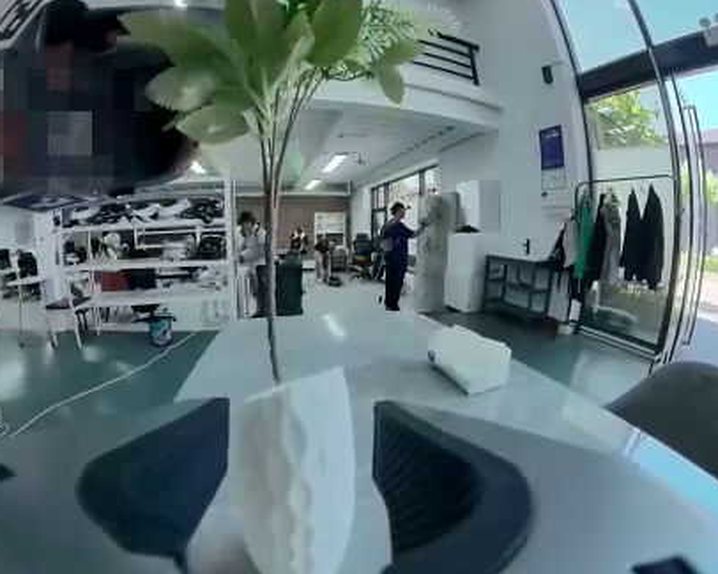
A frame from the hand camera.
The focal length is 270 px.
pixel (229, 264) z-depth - 2.46 m
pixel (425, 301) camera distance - 4.45 m
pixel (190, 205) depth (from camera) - 2.39 m
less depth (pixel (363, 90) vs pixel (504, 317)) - pixel (363, 90)
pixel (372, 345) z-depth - 0.67 m
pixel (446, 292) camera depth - 3.87 m
